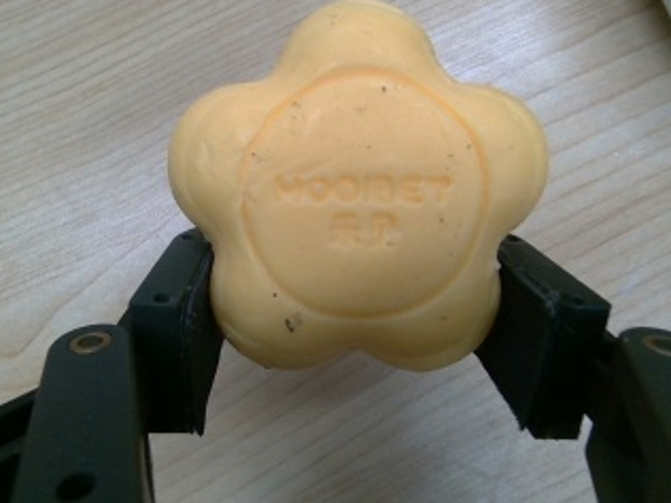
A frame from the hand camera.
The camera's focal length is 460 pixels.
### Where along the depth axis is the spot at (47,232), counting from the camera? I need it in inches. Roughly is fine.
It's roughly 5 inches from the lens.

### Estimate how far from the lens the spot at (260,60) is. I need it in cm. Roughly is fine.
The camera is 13 centimetres from the spot at (260,60).

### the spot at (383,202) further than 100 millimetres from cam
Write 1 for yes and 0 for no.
0

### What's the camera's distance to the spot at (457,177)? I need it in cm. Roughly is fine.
Maybe 7 centimetres.

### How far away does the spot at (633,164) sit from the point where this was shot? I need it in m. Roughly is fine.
The spot at (633,164) sits about 0.14 metres away.

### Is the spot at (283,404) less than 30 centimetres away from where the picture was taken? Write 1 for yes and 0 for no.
1

